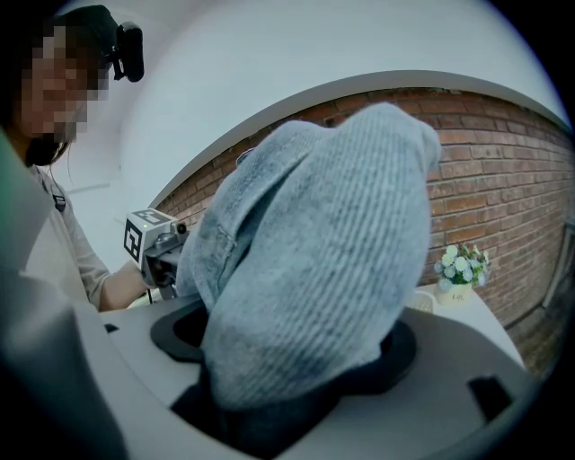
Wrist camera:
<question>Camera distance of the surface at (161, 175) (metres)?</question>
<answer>0.582 m.</answer>
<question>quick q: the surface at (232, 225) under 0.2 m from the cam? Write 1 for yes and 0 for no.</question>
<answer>1</answer>
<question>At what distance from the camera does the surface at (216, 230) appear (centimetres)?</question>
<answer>9.5 cm.</answer>
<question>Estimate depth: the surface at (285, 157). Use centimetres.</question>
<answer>8.5 cm.</answer>
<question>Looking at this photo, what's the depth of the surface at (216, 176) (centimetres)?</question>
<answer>60.8 cm.</answer>
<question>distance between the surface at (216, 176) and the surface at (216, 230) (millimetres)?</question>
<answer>639 mm.</answer>
